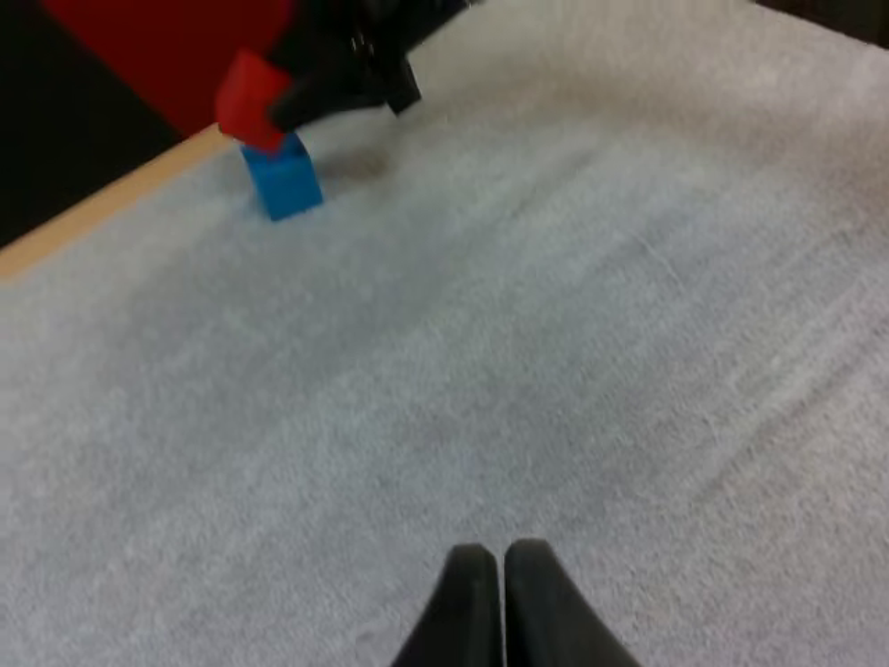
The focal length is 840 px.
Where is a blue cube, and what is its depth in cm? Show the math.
Pixel: (282, 174)
Edge pixels: (256, 184), (311, 165)
Size in the image = sqrt((311 - 256)^2 + (184 - 165)^2) = 58 px
True size: about 3.8 cm
Distance from the camera = focal length * true size / size in the image = 840 * 3.8 / 58 = 55.0 cm
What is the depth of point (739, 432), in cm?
44.2
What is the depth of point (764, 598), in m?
0.386
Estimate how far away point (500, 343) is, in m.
0.495
